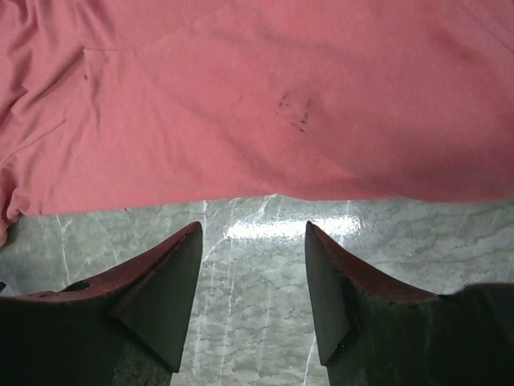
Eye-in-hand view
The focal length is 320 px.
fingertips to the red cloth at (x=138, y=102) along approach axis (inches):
5.1
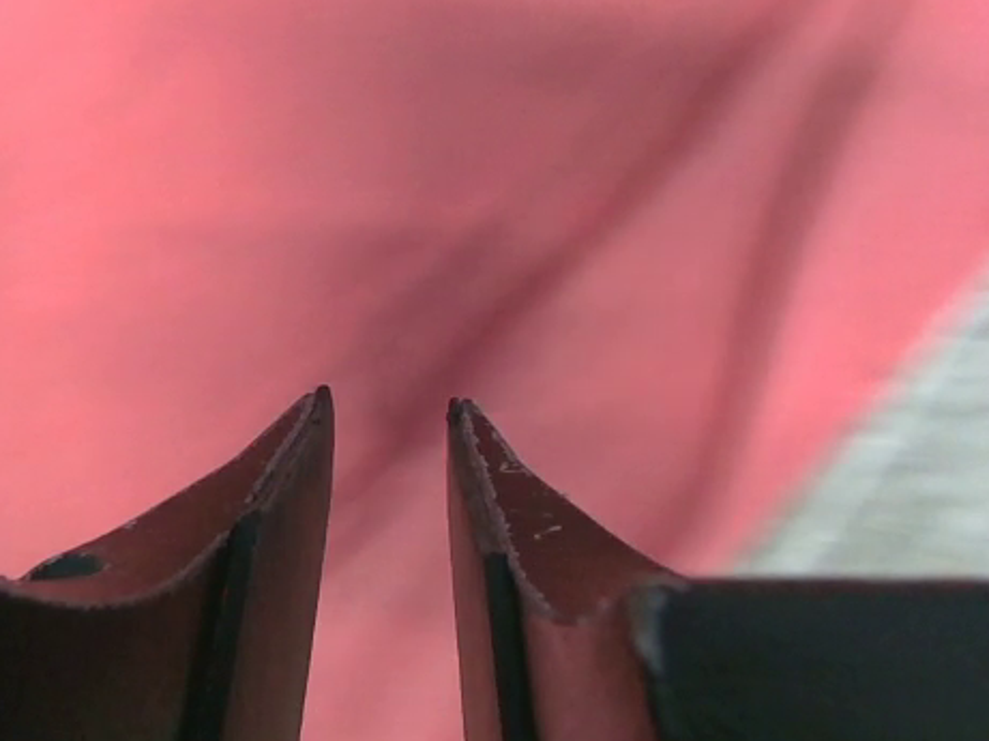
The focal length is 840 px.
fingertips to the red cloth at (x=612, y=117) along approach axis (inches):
2.6
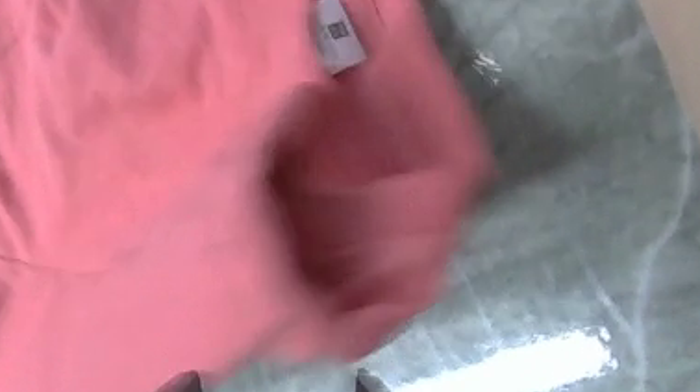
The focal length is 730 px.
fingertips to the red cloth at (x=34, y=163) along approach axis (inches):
7.0
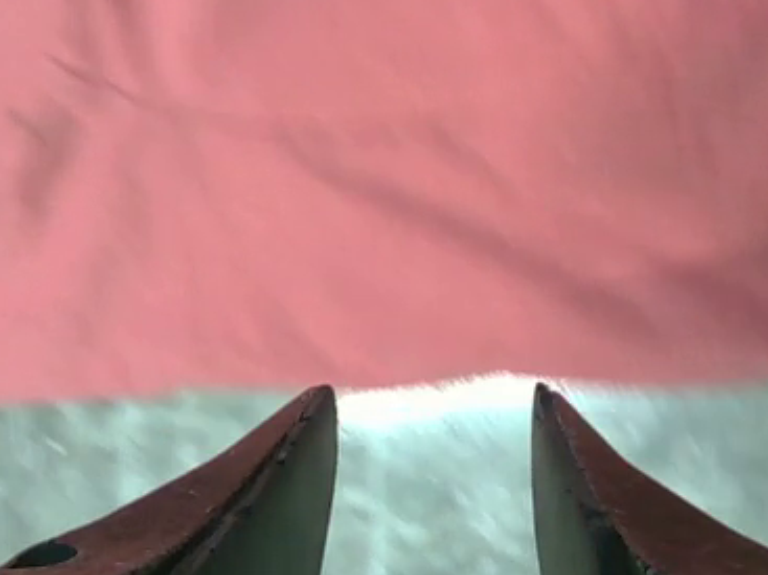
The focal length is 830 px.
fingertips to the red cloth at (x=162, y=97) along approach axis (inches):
4.9
